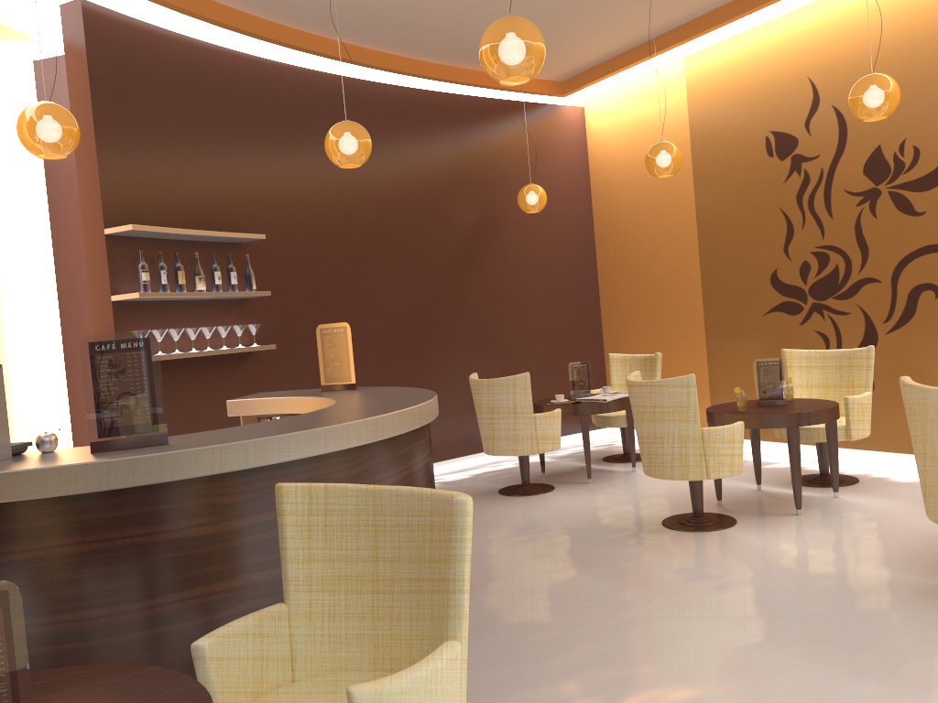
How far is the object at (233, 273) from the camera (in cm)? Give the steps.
Opposite edges: (229, 254), (231, 291)
True size ≈ 28.5 cm
Size in the image = √((231 − 229)² + (291 − 254)²) = 37 px
Focal length ≈ 810 px
Distance from the camera = focal length × true size / size in the image = 810 × 28.5 / 37 = 623.9 cm
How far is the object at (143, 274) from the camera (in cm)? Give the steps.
Opposite edges: (142, 251), (145, 292)
True size ≈ 28.3 cm
Size in the image = √((145 − 142)² + (292 − 251)²) = 41 px
Distance from the camera = focal length × true size / size in the image = 810 × 28.3 / 41 = 559.1 cm
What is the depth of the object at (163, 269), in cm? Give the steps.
Opposite edges: (160, 252), (164, 292)
True size ≈ 28.4 cm
Size in the image = √((164 − 160)² + (292 − 252)²) = 40 px
Distance from the camera = focal length × true size / size in the image = 810 × 28.4 / 40 = 575.1 cm
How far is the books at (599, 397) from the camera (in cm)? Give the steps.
Opposite edges: (576, 400), (628, 396)
True size ≈ 45.6 cm
Size in the image = √((628 − 576)² + (400 − 396)²) = 52 px
Distance from the camera = focal length × true size / size in the image = 810 × 45.6 / 52 = 710.3 cm
